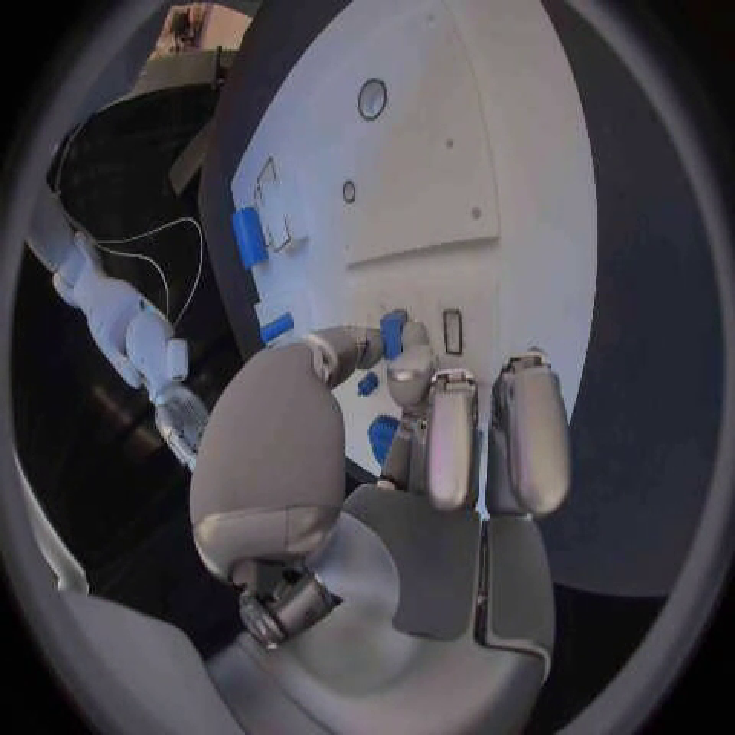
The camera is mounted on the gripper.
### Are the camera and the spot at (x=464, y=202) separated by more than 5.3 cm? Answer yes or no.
yes

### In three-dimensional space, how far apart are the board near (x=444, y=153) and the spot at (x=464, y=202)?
2.3 cm

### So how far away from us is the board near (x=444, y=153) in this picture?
7.9 cm

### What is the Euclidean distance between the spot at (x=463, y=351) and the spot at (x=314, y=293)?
14.6 cm

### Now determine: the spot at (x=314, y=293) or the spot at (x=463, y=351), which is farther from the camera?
the spot at (x=314, y=293)

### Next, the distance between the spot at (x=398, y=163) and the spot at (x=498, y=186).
5.5 cm

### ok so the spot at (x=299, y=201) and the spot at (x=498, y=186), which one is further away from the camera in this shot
the spot at (x=299, y=201)

